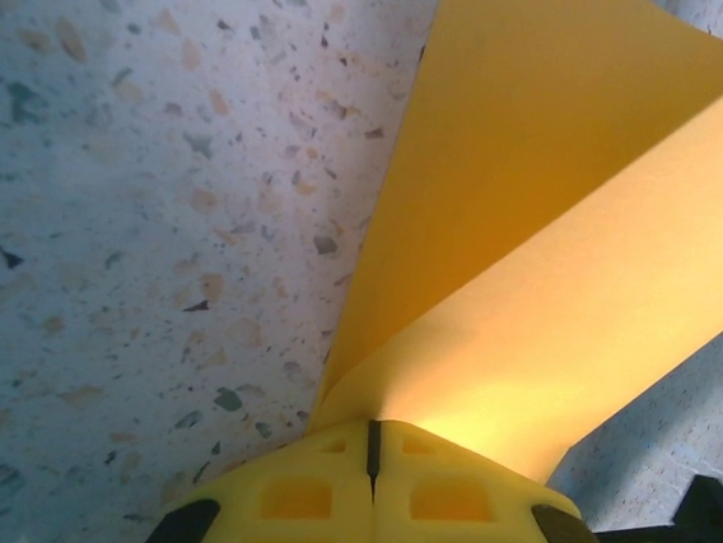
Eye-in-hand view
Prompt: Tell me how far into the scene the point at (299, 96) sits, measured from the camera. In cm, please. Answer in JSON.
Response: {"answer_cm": 6.3}

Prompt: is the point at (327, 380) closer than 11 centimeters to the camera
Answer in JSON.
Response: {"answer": true}

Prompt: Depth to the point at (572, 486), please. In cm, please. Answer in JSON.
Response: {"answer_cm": 17.4}

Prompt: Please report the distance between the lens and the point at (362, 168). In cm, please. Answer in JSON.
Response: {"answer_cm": 7.3}

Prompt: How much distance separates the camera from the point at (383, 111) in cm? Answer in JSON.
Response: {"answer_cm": 7.2}

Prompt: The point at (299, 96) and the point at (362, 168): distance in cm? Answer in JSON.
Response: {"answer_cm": 1.5}

